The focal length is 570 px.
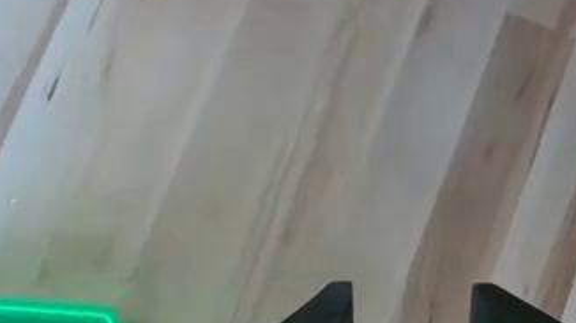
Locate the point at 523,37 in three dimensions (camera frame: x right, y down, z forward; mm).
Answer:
(133, -70, 315)

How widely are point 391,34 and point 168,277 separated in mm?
178

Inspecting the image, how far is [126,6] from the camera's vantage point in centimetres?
33.1

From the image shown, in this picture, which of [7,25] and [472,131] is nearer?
[472,131]

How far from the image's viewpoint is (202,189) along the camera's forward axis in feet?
1.026

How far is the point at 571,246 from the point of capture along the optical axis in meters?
0.294

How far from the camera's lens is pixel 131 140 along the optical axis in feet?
1.047

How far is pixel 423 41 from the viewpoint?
0.318 m

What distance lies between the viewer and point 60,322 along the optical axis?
30.5 centimetres

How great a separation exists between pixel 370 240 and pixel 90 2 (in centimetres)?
19.7

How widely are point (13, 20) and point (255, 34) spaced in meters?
0.128

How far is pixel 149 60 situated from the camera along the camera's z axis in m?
0.326

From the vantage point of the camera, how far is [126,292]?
0.307 m

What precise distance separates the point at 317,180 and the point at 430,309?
9.2 cm

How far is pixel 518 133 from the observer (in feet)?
1.005

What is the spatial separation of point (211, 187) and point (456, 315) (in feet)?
0.485

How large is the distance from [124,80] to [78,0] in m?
0.050

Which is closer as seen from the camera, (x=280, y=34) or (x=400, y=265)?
(x=400, y=265)

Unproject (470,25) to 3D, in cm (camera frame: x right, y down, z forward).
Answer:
(10.3, -7.7, 31.8)

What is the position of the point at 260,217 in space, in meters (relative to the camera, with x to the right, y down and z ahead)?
(-0.014, 0.030, 0.308)

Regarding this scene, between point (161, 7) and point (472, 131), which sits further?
point (161, 7)
